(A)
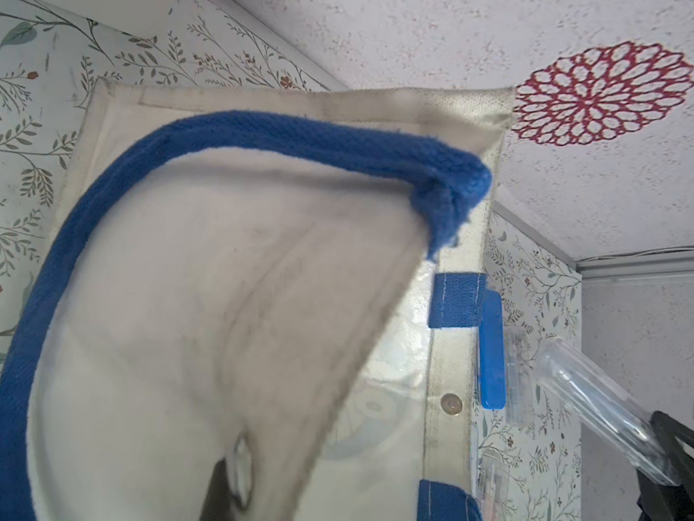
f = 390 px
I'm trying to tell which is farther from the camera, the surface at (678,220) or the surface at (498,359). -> the surface at (678,220)
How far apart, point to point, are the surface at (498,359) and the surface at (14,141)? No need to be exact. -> 645 mm
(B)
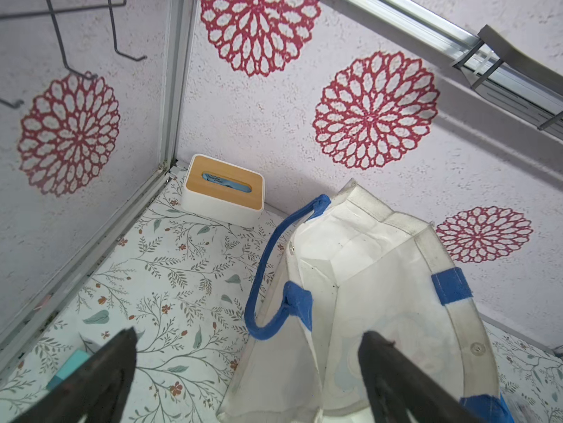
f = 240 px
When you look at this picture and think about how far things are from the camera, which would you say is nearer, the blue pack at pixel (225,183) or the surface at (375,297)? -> the surface at (375,297)
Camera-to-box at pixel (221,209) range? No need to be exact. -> 503 mm
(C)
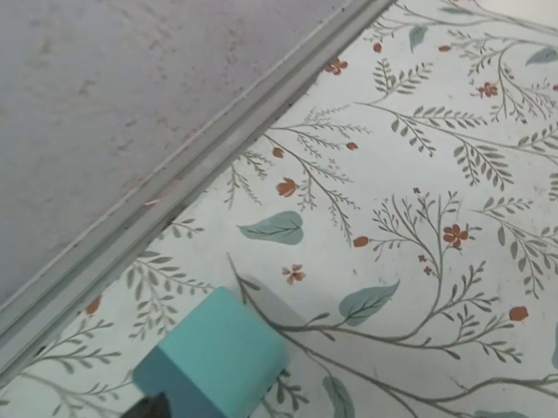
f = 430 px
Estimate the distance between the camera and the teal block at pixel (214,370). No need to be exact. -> 178 mm
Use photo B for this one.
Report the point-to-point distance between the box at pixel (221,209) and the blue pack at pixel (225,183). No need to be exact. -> 57 mm
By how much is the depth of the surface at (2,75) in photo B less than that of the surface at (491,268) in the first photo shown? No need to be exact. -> 513 mm
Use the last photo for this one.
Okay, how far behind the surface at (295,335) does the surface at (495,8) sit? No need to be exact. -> 100 mm
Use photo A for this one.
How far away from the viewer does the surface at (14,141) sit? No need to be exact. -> 256 mm
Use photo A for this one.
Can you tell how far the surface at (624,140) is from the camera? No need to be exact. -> 609 mm
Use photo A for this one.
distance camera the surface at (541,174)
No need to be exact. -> 694 mm
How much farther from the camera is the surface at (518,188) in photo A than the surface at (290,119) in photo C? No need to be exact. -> 456 mm
